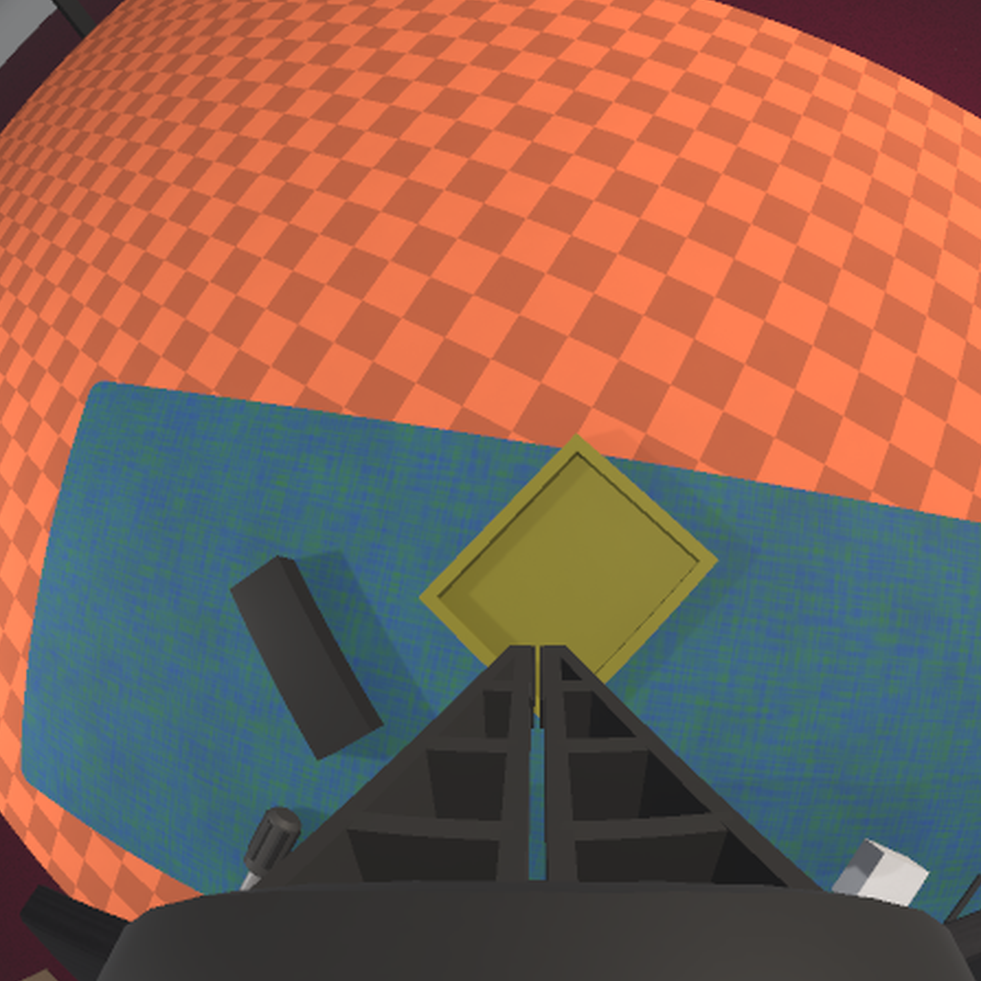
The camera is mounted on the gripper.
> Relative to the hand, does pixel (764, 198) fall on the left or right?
right
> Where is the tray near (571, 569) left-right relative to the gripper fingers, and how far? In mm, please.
right 16
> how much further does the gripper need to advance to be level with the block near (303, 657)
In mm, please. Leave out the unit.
135
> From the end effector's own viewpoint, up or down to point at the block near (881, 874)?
down
